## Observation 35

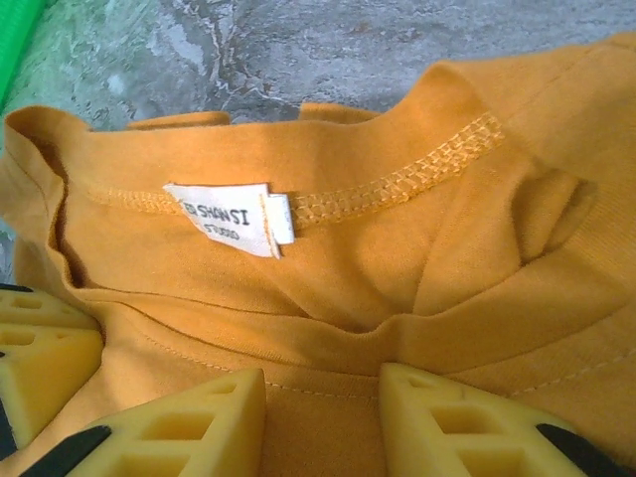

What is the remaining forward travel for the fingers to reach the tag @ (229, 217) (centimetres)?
Around 2.5 centimetres forward.
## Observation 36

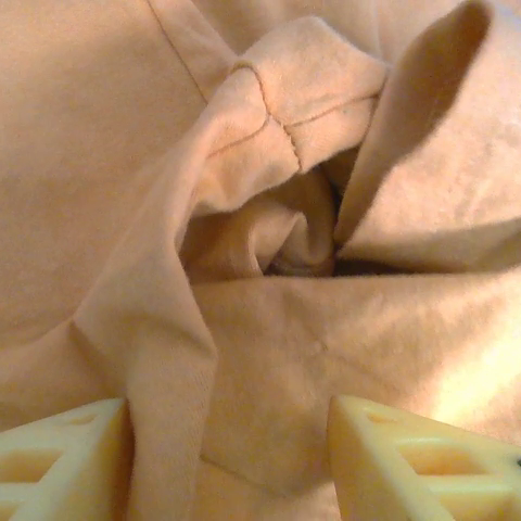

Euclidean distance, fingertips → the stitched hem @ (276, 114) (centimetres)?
6.5 centimetres, roughly.
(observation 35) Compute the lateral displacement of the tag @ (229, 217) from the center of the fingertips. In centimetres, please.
Something like 2.5 centimetres to the left.
